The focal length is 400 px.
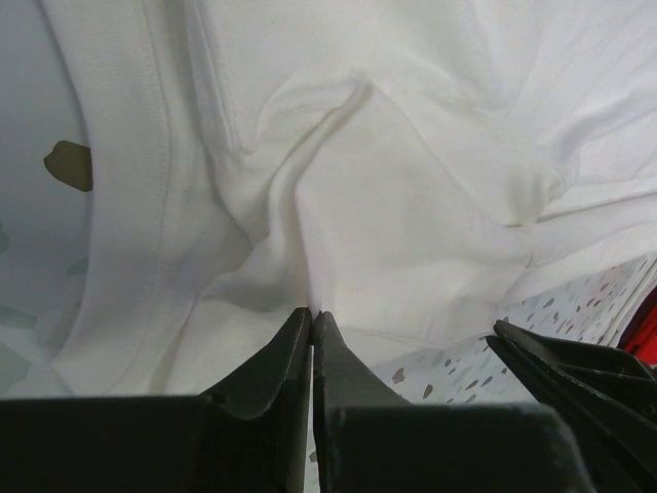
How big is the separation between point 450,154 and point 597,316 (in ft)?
1.652

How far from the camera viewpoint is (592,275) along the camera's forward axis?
44.2 centimetres

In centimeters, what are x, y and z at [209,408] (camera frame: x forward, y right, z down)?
(3.6, -1.1, 1.4)

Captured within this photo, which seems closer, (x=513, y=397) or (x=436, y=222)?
(x=436, y=222)

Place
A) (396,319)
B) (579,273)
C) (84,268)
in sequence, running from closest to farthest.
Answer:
(84,268), (396,319), (579,273)

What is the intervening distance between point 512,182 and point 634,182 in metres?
0.189

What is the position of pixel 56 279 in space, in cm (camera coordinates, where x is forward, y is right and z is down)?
(12.6, -8.8, 1.0)

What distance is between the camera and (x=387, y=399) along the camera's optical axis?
7.6cm

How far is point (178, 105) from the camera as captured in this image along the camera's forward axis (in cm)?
11.7

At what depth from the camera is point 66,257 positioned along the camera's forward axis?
124 millimetres

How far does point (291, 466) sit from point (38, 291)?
0.103 metres

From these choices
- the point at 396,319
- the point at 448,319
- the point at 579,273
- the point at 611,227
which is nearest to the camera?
the point at 396,319

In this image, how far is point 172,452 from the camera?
0.031 metres

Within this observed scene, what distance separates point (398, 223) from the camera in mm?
188

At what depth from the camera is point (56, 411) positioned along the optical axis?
3.3cm

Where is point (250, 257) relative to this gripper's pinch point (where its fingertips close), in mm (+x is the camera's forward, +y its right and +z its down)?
(7, -24, -21)

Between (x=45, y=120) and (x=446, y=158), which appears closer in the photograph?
(x=45, y=120)

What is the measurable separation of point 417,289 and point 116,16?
17.9 cm

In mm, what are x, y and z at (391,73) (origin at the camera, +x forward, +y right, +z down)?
(151, 21, -67)

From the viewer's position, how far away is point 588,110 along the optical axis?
0.245 m

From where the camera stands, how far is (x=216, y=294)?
159 millimetres

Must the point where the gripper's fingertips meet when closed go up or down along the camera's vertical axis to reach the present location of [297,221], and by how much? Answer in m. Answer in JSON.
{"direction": "up", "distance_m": 0.036}

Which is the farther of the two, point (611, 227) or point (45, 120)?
point (611, 227)

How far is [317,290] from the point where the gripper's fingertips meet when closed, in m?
0.025

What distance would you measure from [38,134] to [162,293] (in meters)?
0.066

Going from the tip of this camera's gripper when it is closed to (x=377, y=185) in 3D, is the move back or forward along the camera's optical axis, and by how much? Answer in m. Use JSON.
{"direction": "forward", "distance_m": 0.023}

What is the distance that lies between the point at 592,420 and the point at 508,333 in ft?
0.180
